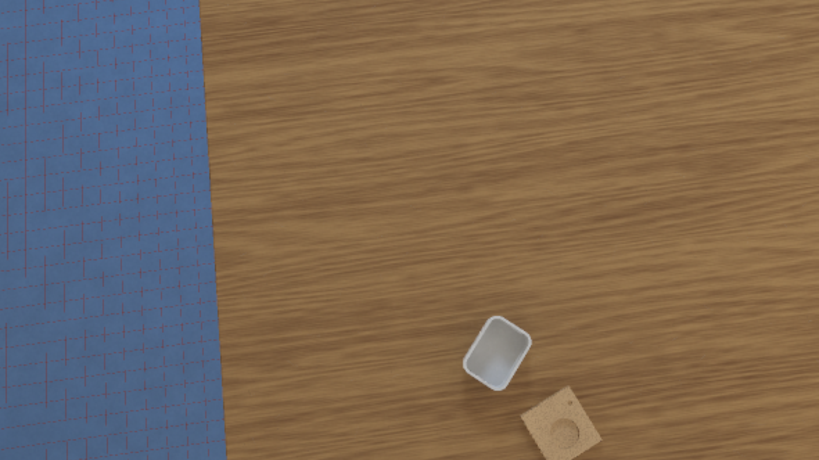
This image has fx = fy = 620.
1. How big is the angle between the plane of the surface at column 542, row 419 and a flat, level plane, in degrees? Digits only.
0
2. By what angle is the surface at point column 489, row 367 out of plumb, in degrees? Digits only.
90
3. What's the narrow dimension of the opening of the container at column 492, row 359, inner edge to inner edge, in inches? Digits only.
1.9
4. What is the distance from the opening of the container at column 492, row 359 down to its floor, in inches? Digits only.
1.0
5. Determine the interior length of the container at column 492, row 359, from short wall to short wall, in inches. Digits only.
2.6
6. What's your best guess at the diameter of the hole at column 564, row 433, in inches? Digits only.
1.3
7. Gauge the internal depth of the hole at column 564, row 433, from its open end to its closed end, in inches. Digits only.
0.2
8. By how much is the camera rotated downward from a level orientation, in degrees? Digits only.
80
